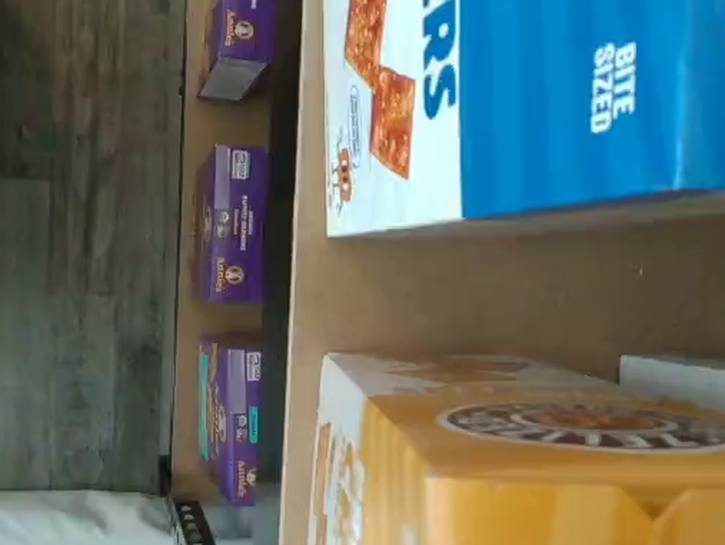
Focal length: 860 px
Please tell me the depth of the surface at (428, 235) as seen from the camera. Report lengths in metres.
0.286 m
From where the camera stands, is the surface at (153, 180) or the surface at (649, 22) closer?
the surface at (649, 22)
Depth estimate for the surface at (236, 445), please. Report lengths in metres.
0.763 m
